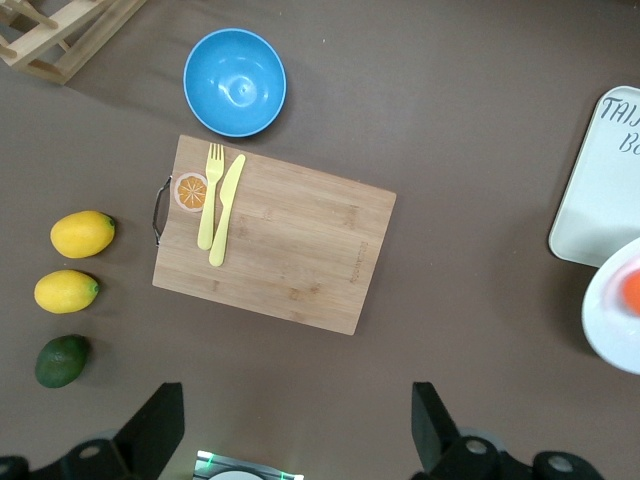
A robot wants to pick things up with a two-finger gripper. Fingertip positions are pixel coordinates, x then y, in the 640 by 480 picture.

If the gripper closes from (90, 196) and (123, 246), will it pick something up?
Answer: No

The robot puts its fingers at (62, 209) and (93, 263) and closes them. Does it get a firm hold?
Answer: Yes

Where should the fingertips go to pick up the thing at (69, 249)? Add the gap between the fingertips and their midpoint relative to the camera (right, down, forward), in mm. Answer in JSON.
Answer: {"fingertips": [[75, 205], [98, 260]], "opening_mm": 85, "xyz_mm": [-350, -16, 570]}

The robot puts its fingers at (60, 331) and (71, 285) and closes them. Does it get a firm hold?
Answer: No

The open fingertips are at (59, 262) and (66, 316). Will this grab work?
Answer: Yes

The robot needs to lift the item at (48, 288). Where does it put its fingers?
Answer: [[53, 264], [86, 314]]

